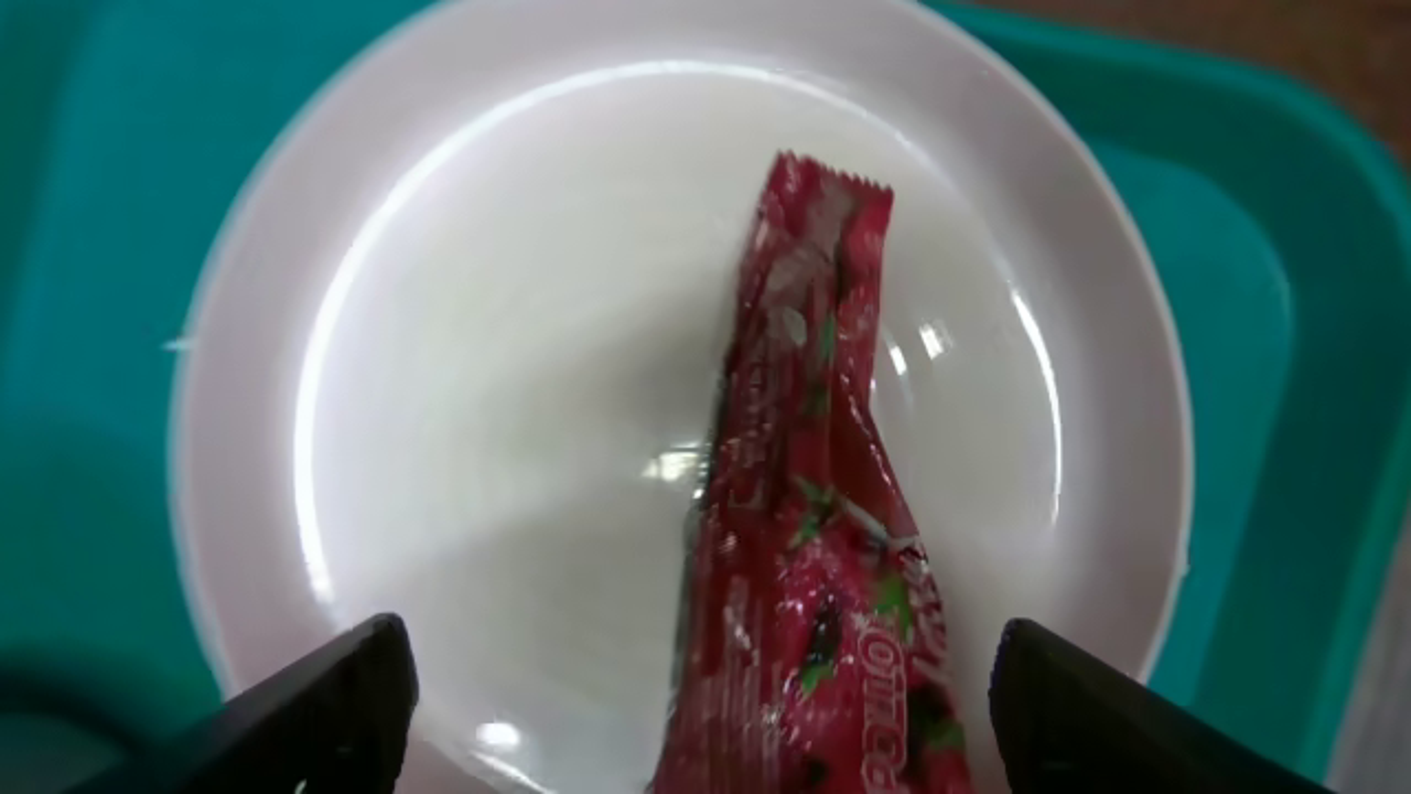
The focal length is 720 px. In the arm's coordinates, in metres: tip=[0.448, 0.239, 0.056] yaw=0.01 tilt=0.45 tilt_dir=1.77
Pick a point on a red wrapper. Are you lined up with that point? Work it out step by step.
Red wrapper: at (805, 442)
Where the gripper would land: (716, 591)
Offset right in the image ≈ 0.015 m
Offset up in the image ≈ 0.027 m
Image right, in the arm's axes = (cos(yaw), sin(yaw)) = (cos(0.01), sin(0.01)) = (1.000, 0.010)
Image up, in the arm's axes = (-sin(yaw), cos(yaw)) = (-0.010, 1.000)
Move = offset right * image right + offset up * image up = 0.015 * (1.000, 0.010) + 0.027 * (-0.010, 1.000) = (0.015, 0.027) m
Target = tip + move = (0.448, 0.239) + (0.015, 0.027) = (0.463, 0.266) m
Distance to move = sqrt(0.015^2 + 0.027^2) = 0.031 m
Lined up (within 0.02 m)? 0.031 >= 0.02, so no
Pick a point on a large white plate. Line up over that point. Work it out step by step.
Large white plate: at (488, 398)
Where the gripper would land: (716, 591)
Offset right in the image ≈ -0.051 m
Offset up in the image ≈ 0.035 m
Image right, in the arm's axes = (cos(yaw), sin(yaw)) = (cos(0.01), sin(0.01)) = (1.000, 0.010)
Image up, in the arm's axes = (-sin(yaw), cos(yaw)) = (-0.010, 1.000)
Move = offset right * image right + offset up * image up = -0.051 * (1.000, 0.010) + 0.035 * (-0.010, 1.000) = (-0.051, 0.034) m
Target = tip + move = (0.448, 0.239) + (-0.051, 0.034) = (0.397, 0.273) m
Distance to move = sqrt((-0.051)^2 + 0.034^2) = 0.061 m
Already lined up (within 0.02 m)? 0.061 >= 0.02, so no
